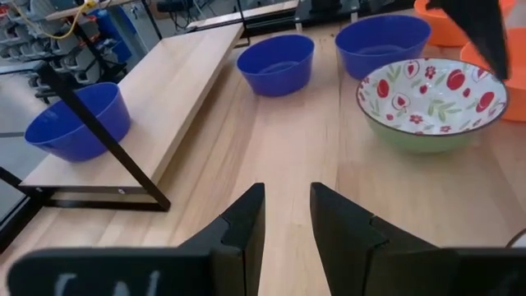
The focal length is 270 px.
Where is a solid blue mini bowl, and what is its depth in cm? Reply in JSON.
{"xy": [382, 40], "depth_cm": 40.9}
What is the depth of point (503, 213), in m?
0.21
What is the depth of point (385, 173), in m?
0.26
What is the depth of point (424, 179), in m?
0.25
